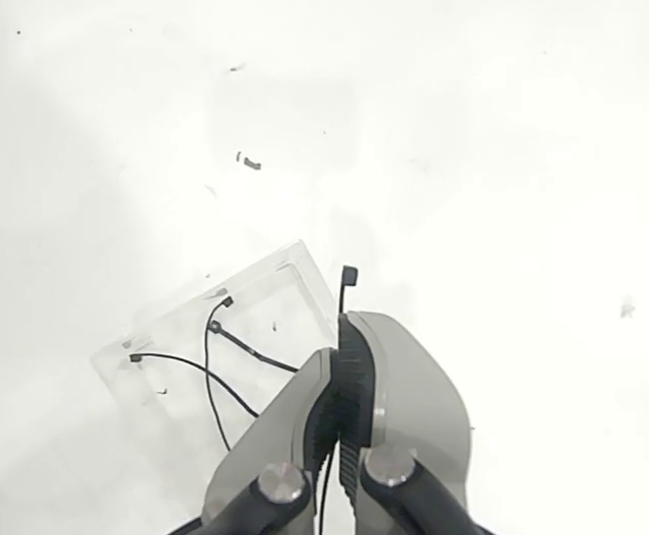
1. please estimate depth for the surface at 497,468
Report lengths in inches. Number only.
8.5
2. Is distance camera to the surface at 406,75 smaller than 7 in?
no
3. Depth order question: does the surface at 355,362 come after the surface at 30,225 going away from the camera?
no
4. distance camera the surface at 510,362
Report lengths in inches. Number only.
8.8
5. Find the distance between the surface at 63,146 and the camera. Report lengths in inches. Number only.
8.0
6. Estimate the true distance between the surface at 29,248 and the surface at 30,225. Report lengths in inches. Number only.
0.4
